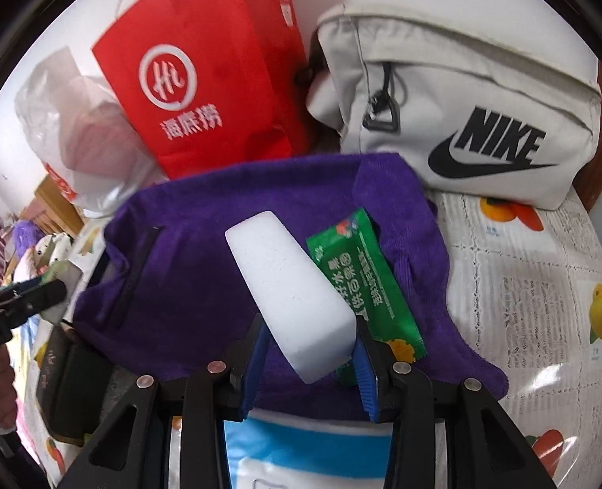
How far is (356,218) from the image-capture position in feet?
0.61

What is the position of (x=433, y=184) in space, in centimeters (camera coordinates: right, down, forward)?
(12.7, -6.0, 20.6)

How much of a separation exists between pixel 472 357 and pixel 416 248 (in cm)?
7.8

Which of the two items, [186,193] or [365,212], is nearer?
[365,212]

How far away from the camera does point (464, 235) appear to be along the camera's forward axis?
0.595 feet

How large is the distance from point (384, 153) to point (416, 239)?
0.288 ft

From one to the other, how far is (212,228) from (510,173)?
30.4 cm

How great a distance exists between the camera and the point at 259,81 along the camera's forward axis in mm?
189

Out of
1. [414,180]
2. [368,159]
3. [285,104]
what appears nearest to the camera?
[414,180]

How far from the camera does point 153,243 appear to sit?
0.848 feet

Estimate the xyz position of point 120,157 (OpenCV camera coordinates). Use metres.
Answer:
(-0.280, -0.139, 0.284)

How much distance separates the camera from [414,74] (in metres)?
0.14

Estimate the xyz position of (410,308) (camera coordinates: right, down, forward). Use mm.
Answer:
(61, 36, 124)

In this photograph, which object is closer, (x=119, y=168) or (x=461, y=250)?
(x=461, y=250)

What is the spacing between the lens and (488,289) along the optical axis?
5.81 inches

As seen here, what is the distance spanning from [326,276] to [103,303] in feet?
0.84

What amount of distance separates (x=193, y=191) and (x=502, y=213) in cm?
34.3

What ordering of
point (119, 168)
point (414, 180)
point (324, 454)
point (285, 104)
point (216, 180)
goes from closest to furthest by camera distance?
point (324, 454) < point (414, 180) < point (285, 104) < point (216, 180) < point (119, 168)

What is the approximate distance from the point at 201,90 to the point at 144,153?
18.8 centimetres

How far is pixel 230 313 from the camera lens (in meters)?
0.18

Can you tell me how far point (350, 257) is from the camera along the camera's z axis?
0.17 m

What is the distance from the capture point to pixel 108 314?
0.20 m
